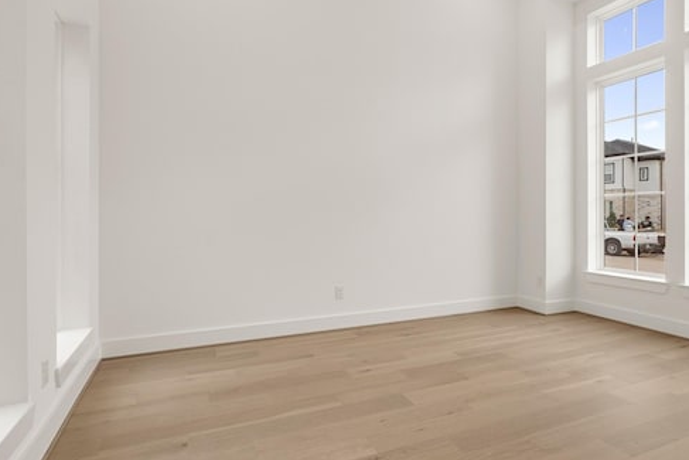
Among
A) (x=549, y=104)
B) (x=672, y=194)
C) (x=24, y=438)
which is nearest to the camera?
(x=24, y=438)

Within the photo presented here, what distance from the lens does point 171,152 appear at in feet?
9.58

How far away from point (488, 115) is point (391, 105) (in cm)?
111

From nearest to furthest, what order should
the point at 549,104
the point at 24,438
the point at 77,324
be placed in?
1. the point at 24,438
2. the point at 77,324
3. the point at 549,104

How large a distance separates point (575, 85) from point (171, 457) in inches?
173

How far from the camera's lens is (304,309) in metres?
3.31

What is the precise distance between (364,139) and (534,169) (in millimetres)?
1776

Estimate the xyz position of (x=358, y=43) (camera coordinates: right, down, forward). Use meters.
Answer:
(0.12, -1.59, 3.44)

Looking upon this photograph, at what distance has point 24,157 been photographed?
1.50 metres

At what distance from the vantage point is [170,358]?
278cm

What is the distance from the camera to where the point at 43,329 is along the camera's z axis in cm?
170

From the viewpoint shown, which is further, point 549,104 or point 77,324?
point 549,104

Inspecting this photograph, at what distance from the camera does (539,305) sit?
3.90 meters

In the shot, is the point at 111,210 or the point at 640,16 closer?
the point at 111,210

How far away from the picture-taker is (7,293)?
1.48m

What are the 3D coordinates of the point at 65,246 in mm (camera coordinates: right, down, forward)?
(-1656, 98, 2491)

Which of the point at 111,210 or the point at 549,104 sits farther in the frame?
the point at 549,104

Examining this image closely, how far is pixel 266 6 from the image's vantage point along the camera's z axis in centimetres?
315

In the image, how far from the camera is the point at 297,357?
278 centimetres

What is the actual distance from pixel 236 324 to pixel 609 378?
2459mm

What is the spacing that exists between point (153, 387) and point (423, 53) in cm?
337

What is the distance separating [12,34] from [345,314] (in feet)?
8.86

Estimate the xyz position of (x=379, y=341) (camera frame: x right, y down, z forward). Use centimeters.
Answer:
(27, 83, 308)
